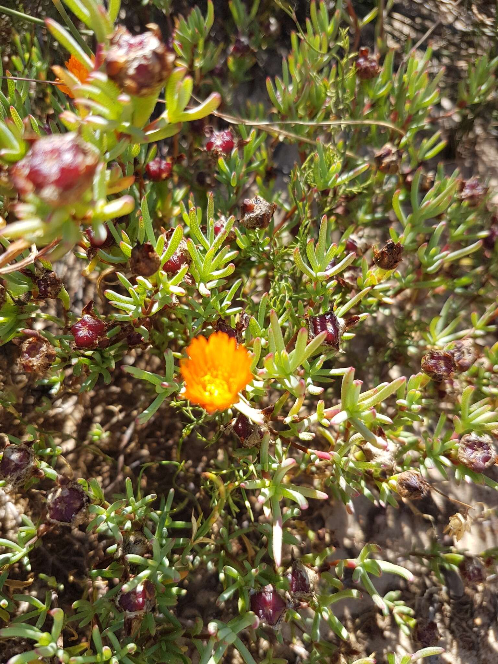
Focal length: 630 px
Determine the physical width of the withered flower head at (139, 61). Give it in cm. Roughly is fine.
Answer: 1 centimeter.
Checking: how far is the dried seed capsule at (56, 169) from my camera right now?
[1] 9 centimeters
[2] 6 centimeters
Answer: 1
